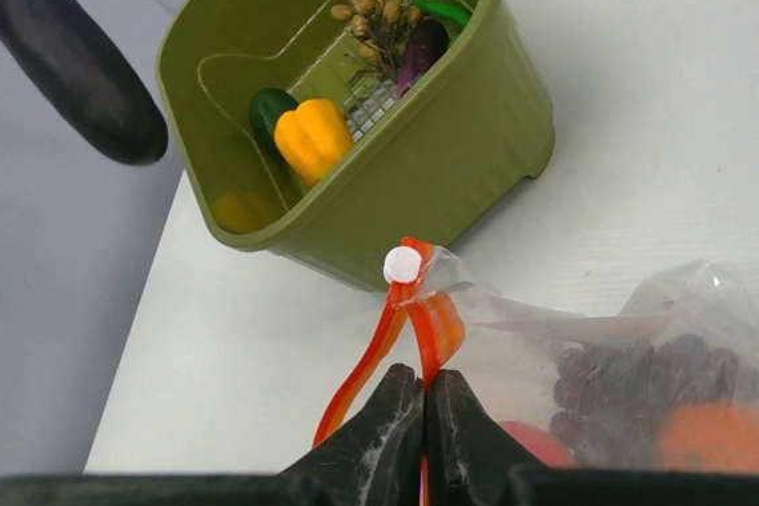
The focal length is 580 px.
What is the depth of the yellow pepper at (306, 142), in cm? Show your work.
Real size ≈ 7.0 cm
Edges: (286, 161), (340, 112)
Size in the image = √((340 − 286)² + (161 − 112)²) = 73 px
Depth = focal length × real size ÷ size in the image = 580 × 7.0 ÷ 73 = 55.6 cm
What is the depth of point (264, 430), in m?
0.564
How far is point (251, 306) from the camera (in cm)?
63.8
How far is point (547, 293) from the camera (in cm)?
44.5
